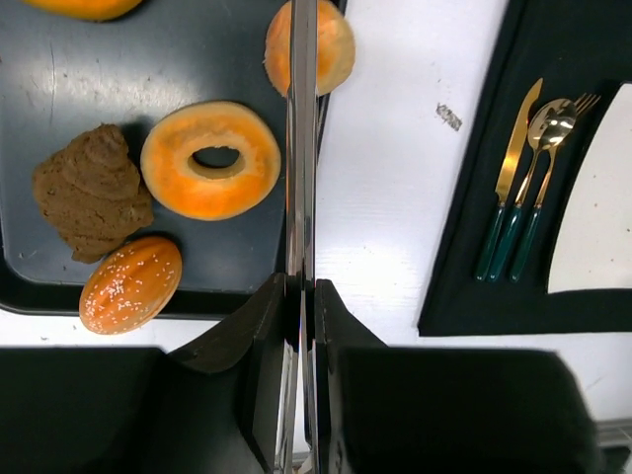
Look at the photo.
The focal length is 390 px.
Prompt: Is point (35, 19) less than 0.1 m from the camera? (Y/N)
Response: N

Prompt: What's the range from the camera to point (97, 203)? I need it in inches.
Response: The camera sees point (97, 203) at a depth of 9.6 in.

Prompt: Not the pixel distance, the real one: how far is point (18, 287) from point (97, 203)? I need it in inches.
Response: The distance of point (18, 287) from point (97, 203) is about 4.8 in.

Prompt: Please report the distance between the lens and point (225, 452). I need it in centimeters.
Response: From the viewpoint of this photo, point (225, 452) is 6.5 cm away.

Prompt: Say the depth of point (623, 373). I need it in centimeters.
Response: Point (623, 373) appears at a camera distance of 54.1 cm.

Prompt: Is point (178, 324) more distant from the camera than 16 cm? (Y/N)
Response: Y

